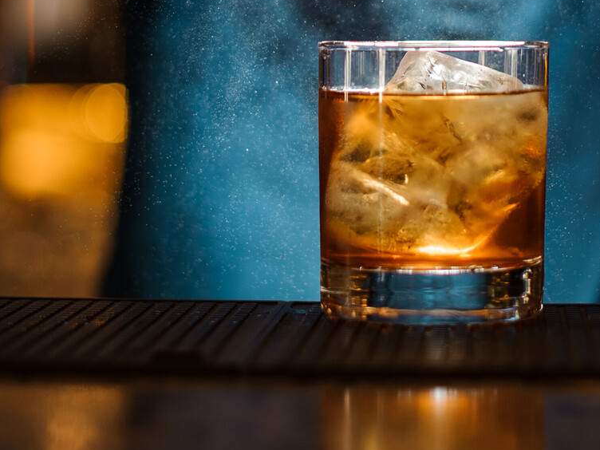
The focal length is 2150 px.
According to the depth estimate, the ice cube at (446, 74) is 69 centimetres from the camera.
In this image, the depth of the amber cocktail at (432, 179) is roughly 69 centimetres.
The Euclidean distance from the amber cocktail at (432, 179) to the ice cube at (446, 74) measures 3 centimetres.
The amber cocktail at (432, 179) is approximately 7 centimetres in width.
